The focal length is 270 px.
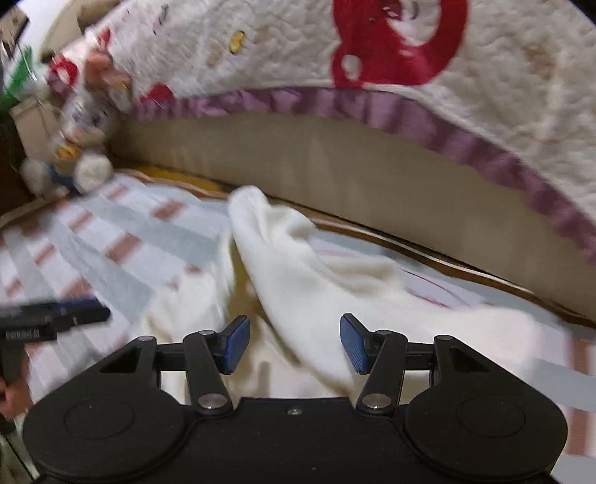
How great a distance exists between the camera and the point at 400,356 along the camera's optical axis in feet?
0.252

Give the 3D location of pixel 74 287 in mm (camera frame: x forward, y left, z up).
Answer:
(392, 415, -56)

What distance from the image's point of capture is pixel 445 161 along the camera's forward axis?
0.313 meters

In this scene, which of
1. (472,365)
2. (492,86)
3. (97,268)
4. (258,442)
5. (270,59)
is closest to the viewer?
(258,442)

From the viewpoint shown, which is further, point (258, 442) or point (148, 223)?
point (148, 223)

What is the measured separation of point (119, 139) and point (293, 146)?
0.739 meters

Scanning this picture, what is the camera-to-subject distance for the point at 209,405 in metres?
0.054

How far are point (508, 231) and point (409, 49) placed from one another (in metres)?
0.279

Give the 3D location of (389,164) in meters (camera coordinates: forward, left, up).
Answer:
(0.367, -0.136, 0.136)

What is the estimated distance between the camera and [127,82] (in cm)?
51.5

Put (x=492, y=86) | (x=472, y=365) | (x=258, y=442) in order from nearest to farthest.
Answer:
(x=258, y=442)
(x=472, y=365)
(x=492, y=86)

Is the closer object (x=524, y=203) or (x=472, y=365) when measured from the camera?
(x=472, y=365)

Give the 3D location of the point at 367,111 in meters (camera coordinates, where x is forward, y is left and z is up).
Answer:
(0.291, -0.087, 0.176)

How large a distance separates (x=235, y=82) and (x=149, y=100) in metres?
0.326

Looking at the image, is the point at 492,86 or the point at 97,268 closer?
the point at 492,86

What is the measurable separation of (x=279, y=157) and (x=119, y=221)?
1.271 ft

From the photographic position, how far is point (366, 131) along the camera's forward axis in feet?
1.164

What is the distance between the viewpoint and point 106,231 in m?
0.509

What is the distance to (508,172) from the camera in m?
0.258

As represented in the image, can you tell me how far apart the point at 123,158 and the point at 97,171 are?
0.815ft

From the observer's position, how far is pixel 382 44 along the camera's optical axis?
9.19 inches

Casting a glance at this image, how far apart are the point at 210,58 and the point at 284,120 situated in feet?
0.616

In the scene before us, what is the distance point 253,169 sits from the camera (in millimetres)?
528
